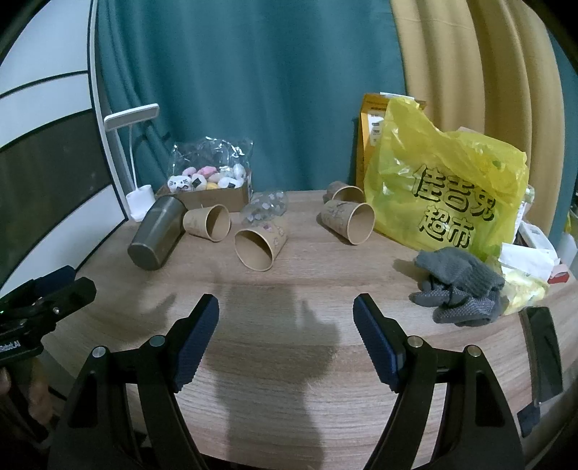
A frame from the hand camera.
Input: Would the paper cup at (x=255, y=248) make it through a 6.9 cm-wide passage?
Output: No.
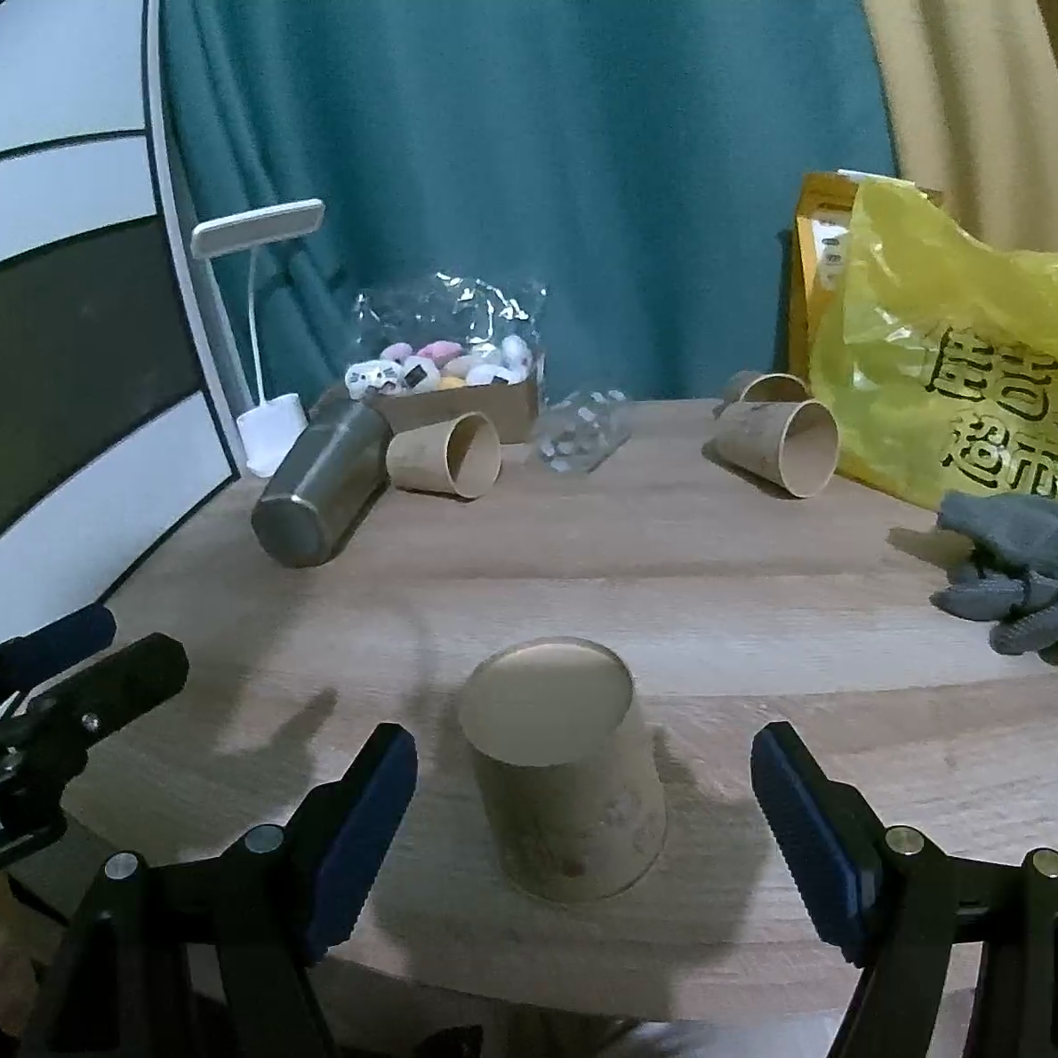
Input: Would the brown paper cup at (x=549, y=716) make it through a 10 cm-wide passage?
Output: Yes.
